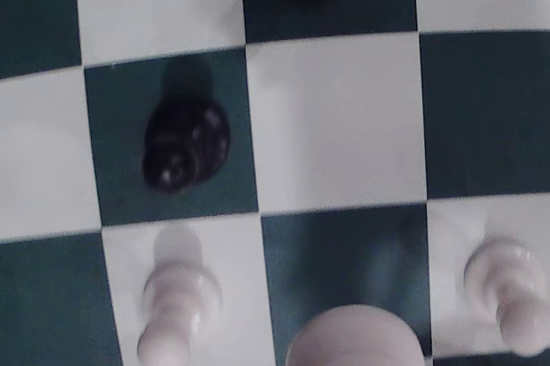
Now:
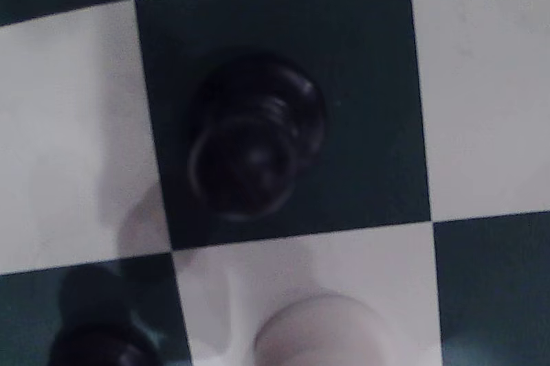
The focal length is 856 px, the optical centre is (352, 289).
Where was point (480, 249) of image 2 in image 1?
[448, 53]
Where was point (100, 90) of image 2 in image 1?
out of view
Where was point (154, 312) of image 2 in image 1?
[224, 88]
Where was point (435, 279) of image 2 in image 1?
[417, 72]
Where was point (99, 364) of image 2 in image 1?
[184, 114]
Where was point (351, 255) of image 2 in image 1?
[361, 52]
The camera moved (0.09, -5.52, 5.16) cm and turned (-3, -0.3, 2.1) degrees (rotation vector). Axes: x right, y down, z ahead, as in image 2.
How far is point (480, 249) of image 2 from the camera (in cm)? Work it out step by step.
Same point in image 1: (448, 53)
Lens distortion: too large to triangulate
Depth by eye: about 12.2 cm
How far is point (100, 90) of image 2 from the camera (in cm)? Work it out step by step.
Same point in image 1: out of view, so can't triangulate
Depth by eye: about 11.1 cm
